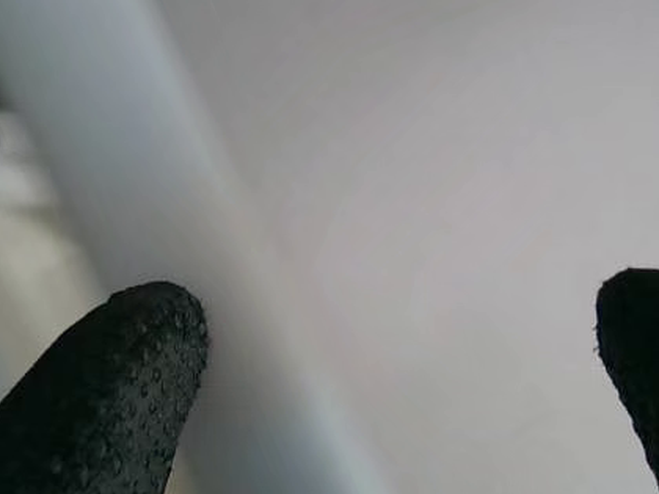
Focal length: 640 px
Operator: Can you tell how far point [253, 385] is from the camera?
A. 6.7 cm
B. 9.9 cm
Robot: B
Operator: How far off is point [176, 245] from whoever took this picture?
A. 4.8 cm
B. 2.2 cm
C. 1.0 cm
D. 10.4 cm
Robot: D
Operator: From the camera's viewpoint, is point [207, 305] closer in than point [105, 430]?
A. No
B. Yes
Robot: A
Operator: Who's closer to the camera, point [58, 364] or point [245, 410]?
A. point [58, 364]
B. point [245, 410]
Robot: A
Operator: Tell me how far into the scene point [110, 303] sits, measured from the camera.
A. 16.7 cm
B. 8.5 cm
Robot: B
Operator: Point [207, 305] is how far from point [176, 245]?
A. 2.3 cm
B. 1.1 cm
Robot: B
